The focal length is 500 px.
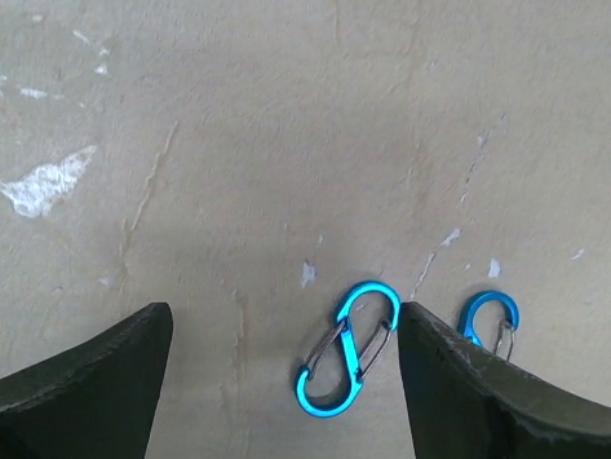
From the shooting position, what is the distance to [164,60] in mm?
155

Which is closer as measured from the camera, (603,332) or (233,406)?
(233,406)

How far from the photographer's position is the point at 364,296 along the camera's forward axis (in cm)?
17.7

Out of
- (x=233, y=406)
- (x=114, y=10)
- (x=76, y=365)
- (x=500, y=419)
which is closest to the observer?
(x=500, y=419)

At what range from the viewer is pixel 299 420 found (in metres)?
0.177

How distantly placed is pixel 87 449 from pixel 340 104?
0.123 m

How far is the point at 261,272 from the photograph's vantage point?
0.169m

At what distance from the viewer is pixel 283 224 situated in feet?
0.552

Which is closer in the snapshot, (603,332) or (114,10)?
(114,10)

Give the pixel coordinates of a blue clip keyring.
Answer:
(346, 348)

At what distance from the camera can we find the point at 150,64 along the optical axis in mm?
154

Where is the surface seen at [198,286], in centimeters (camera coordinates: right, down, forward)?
(-3.5, 1.9, 16.5)

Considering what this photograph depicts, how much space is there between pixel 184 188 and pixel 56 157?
39mm

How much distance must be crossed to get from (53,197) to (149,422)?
74 mm

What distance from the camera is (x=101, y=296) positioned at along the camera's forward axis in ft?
0.520

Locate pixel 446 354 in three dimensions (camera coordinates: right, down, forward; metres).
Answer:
(0.028, 0.025, 0.099)

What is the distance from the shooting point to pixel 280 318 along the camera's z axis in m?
0.172

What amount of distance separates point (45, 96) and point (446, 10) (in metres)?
0.133
